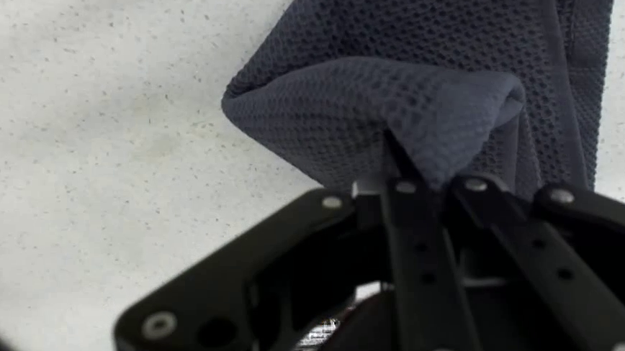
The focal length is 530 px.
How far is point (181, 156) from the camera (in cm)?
32.9
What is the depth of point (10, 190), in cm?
36.5
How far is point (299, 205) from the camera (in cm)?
11.9
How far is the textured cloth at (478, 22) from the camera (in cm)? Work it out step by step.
Physical size ≈ 14.9 cm
Opposite edges: (281, 18), (608, 25)
Apparent size = √((608 − 281)² + (25 − 18)²) = 327 px
Distance from the camera = focal length × physical size / apparent size = 530 × 14.9 / 327 = 24.1 cm
